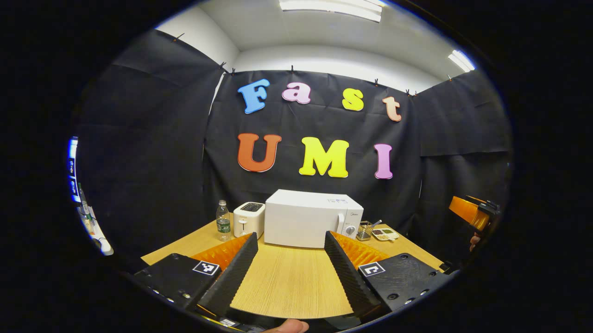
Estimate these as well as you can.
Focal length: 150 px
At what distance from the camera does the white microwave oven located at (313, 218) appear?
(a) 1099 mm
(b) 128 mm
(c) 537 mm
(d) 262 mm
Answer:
(c) 537 mm
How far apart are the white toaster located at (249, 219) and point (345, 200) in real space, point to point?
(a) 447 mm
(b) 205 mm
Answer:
(a) 447 mm
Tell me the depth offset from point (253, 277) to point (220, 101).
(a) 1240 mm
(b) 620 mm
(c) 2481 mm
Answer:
(b) 620 mm
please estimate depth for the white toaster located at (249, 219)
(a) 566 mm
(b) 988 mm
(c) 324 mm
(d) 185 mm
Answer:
(a) 566 mm
